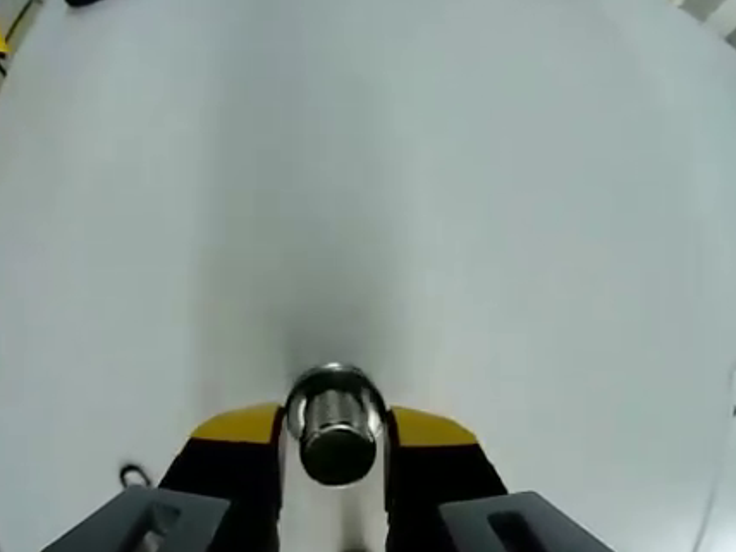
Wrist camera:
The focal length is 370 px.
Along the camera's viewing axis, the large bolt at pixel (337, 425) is 84 millimetres out.
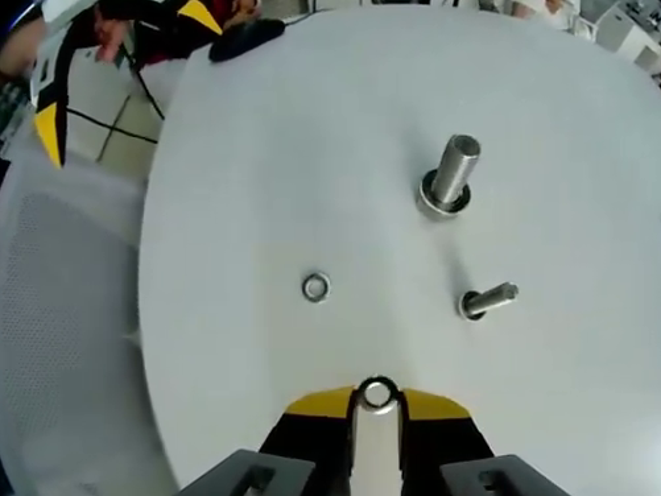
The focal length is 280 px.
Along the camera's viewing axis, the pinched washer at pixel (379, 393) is 113 millimetres out.
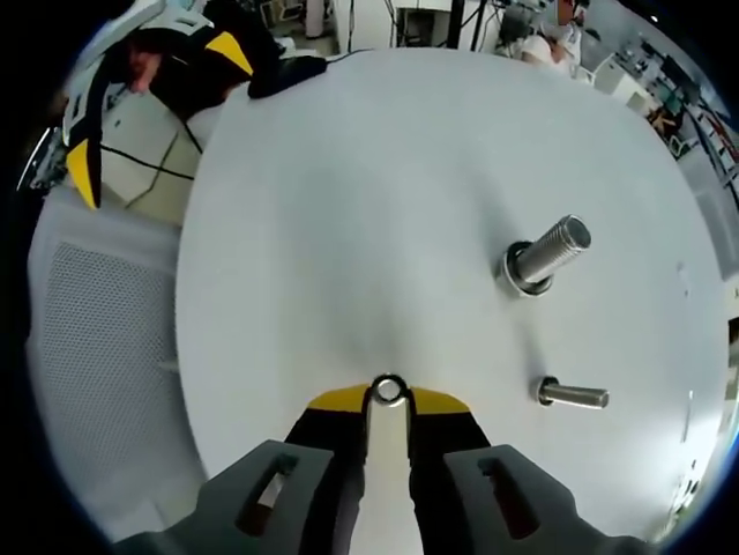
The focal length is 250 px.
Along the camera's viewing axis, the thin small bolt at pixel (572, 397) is 85 millimetres out.
